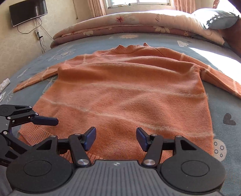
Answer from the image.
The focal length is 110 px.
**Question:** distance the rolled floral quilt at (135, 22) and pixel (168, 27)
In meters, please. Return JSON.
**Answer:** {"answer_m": 0.277}

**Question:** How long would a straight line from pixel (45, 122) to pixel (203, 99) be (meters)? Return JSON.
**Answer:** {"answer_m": 0.328}

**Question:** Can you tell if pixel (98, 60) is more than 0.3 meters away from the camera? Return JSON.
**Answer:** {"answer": true}

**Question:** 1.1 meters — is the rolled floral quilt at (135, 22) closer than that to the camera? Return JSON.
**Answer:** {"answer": true}

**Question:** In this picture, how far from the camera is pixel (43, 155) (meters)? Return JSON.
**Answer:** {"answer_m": 0.056}

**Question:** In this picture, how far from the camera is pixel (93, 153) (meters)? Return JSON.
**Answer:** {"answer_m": 0.168}

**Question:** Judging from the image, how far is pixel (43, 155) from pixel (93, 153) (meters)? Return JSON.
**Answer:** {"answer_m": 0.122}

